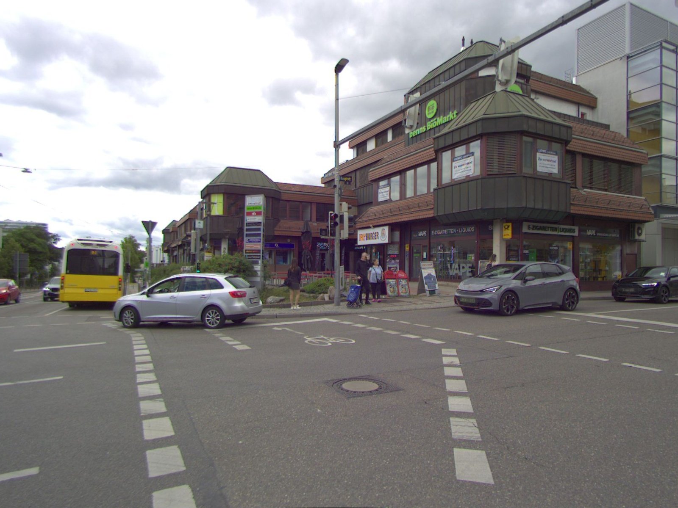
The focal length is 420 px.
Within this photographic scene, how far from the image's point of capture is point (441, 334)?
8.48 metres

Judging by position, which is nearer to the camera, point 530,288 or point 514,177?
point 530,288

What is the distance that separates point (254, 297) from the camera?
11.0 meters

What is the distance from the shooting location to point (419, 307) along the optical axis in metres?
13.2

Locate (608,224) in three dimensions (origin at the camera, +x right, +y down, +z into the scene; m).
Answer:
(14.81, -1.56, 22.98)

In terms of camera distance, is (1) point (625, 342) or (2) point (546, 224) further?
(2) point (546, 224)

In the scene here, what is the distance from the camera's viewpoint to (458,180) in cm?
1947

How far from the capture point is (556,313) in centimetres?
1135

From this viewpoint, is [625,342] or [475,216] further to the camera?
[475,216]

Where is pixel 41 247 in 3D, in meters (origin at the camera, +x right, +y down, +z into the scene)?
(-54.84, -1.05, 76.81)

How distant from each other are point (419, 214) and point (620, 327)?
14645mm

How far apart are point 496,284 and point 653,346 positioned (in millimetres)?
4972

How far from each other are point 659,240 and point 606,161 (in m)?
16.3

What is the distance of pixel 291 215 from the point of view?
38.1 m

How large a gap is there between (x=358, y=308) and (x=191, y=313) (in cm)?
509

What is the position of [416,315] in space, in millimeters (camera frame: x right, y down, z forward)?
(2125, 1624, 11387)

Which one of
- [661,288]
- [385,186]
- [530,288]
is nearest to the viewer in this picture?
[530,288]

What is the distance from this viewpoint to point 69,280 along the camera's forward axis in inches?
748

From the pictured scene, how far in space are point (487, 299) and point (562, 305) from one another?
2949 mm

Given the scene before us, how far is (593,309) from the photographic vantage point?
12.1 meters

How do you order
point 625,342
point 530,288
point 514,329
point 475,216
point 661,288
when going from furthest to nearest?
point 475,216 → point 661,288 → point 530,288 → point 514,329 → point 625,342

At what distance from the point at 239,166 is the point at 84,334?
28.4m

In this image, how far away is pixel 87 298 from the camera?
65.6 feet
